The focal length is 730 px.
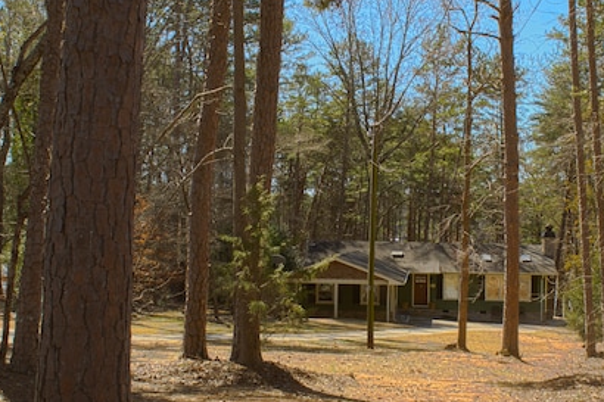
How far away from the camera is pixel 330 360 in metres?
15.9

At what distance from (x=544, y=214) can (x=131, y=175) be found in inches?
1580

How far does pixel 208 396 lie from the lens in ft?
29.8

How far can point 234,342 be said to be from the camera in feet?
35.9

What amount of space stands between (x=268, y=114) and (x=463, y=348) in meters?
12.2

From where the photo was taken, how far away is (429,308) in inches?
1575

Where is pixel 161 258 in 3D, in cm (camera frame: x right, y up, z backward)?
(-533, -219, -2838)

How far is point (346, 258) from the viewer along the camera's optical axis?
1448 inches

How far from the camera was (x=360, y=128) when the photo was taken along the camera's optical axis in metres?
29.8

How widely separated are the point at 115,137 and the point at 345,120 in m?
37.5

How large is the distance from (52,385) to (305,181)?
40311 mm

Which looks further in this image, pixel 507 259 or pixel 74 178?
pixel 507 259

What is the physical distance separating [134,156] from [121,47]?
571mm

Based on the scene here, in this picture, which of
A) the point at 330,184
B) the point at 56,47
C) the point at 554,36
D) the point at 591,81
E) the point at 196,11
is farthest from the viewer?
the point at 330,184

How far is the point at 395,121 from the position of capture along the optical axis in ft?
129

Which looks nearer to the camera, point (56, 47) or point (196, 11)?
point (56, 47)

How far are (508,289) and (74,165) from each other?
1509cm

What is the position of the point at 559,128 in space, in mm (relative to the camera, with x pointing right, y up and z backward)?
(12227, 3439, -34099)

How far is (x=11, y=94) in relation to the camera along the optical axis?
8707 mm

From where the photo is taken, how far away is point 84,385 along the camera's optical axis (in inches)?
148

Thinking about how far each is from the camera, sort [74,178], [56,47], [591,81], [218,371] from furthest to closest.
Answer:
[591,81] > [218,371] > [56,47] > [74,178]

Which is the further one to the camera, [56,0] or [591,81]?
[591,81]

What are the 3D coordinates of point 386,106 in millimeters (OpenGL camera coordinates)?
(3204, 3560, -27520)
